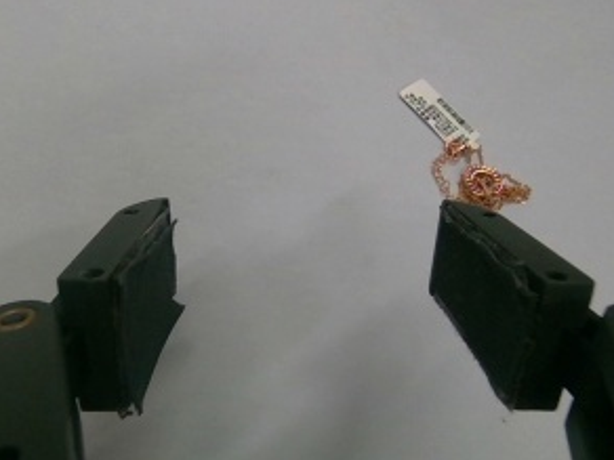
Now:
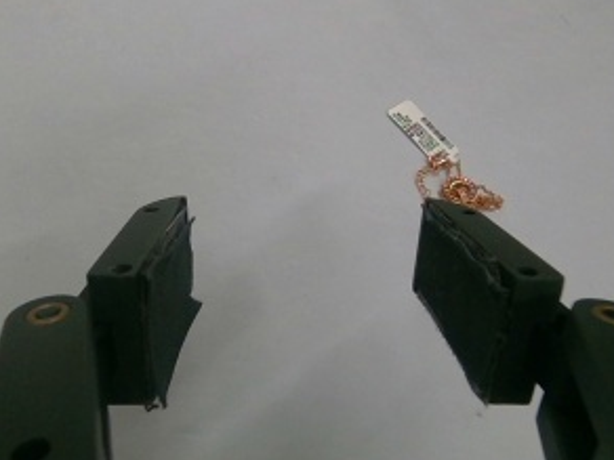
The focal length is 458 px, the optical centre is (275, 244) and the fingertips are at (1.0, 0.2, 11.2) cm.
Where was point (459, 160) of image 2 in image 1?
[480, 145]
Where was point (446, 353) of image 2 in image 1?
[467, 358]
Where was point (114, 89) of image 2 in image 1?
[94, 75]
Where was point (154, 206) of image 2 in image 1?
[134, 209]
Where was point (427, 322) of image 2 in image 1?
[445, 324]
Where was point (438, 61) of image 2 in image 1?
[454, 36]
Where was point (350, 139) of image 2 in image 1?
[357, 125]
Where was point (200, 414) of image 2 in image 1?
[193, 444]
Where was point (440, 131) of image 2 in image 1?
[458, 113]
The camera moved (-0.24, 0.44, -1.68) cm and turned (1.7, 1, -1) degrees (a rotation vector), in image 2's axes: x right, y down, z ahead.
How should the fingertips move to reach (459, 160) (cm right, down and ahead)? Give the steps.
In image 1: (480, 145)
Lens distortion: small
With the camera's turn undone = (480, 145) rotated by (-1.7, -1, 1) degrees = (471, 163)
Parallax in x = 471 - 459 = 12 px
Pixels from centre = 471 - 275 = 196 px
Depth = (focal length * move right - pixels from centre * move ahead) / parallax = (458 * (-0.24) - 196 * (-1.68)) / 12 = (-109.92 - (-329.28)) / 12 = 219.36 / 12 = 18.3 cm
Right of the camera = (x - centre x) * depth / focal length = (459 - 275) * 18.3 / 458 = 7.4 cm
Down from the camera = (y - centre y) * depth / focal length = (160 - 244) * 18.3 / 458 = -3.4 cm
Offset = (right, down, depth) - fingertips = (7.4, -3.4, 18.3) - (1.0, 0.2, 11.2) = (6.4, -3.6, 7.1) cm
Between the fingers? no
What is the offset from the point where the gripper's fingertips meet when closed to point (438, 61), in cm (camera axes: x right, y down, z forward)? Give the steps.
In image 1: (454, 36)
Lens distortion: small
With the camera's turn undone = (454, 36) rotated by (-1.7, -1, 1) degrees = (446, 56)
Parallax in x = 446 - 438 = 8 px, too small to triangulate
Depth by eye ~ 20.4 cm
Right of the camera = (x - centre x) * depth / focal length = (438 - 275) * 20.4 / 458 = 7.3 cm
Down from the camera = (y - centre y) * depth / focal length = (61 - 244) * 20.4 / 458 = -8.2 cm
Offset = (right, down, depth) - fingertips = (7.3, -8.2, 20.4) - (1.0, 0.2, 11.2) = (6.3, -8.4, 9.2) cm
Between the fingers? no
